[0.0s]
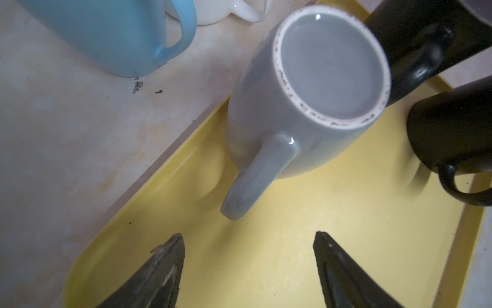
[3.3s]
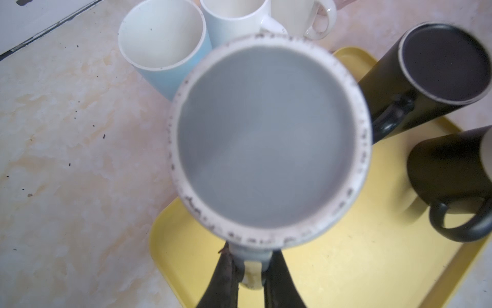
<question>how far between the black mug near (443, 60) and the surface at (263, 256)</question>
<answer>0.217 meters.</answer>
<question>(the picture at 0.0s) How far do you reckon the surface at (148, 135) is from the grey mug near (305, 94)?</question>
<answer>0.135 meters.</answer>
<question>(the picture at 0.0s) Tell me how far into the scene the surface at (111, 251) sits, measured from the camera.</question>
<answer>0.125 meters.</answer>
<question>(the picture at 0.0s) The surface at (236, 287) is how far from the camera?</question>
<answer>0.135 meters.</answer>
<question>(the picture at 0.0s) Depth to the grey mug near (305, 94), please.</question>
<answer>0.067 meters.</answer>
